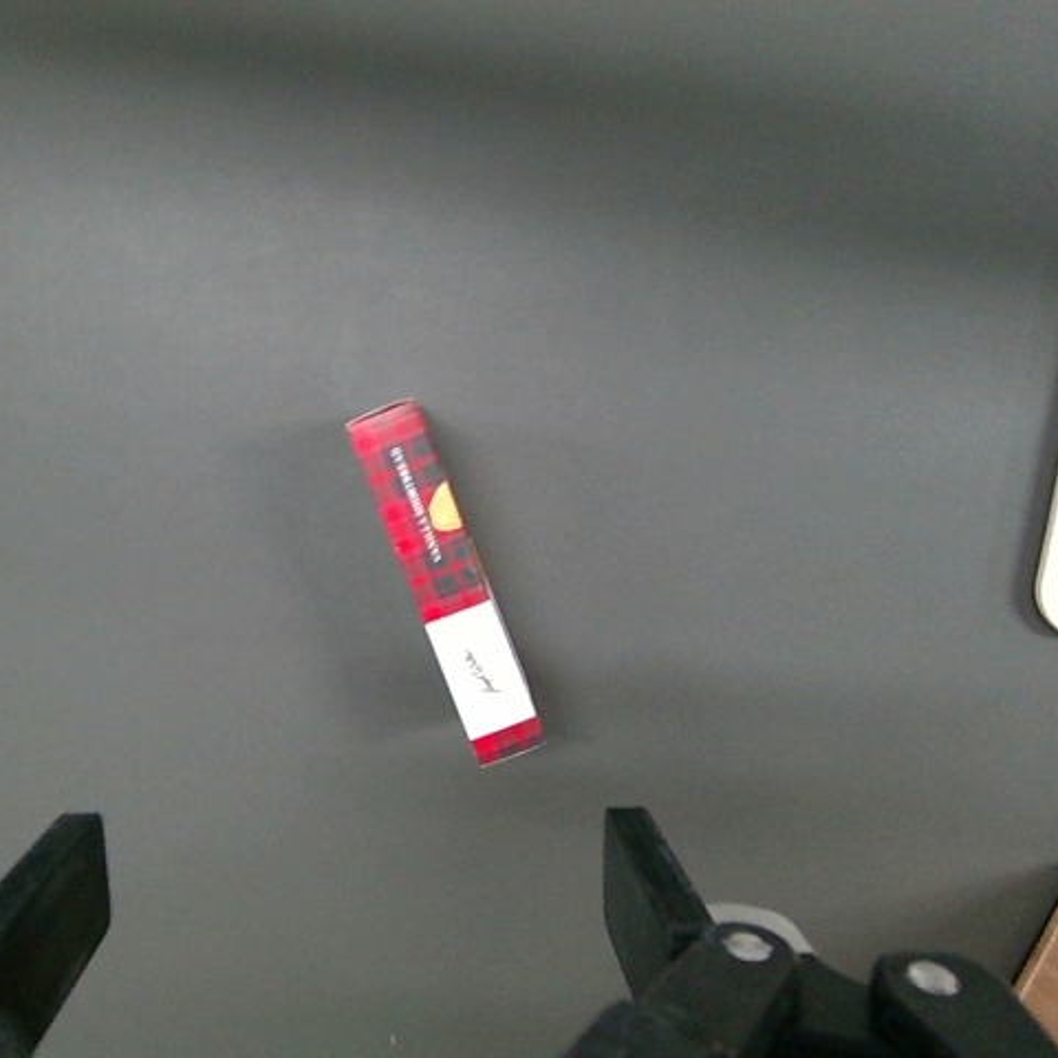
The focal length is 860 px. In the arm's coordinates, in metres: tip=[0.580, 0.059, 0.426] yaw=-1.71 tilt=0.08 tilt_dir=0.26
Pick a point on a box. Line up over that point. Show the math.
Box: pixel (444, 578)
Spot straight below the gripper: (406, 581)
Error right in the image ~ 0.021 m
Error up in the image ~ 0.001 m
Image right, in the arm's axes = (cos(yaw), sin(yaw)) = (cos(-1.71), sin(-1.71)) = (-0.139, -0.990)
Image up, in the arm's axes = (-sin(yaw), cos(yaw)) = (0.990, -0.139)
Move = error right * image right + error up * image up = 0.021 * (-0.139, -0.990) + 0.001 * (0.990, -0.139) = (-0.002, -0.021) m
Target = tip + move = (0.580, 0.059) + (-0.002, -0.021) = (0.578, 0.038) m
Length of the move = sqrt((-0.002)**2 + (-0.021)**2) = 0.021 m
Lined up to begin with (within 0.02 m)? 0.021 >= 0.02, so no
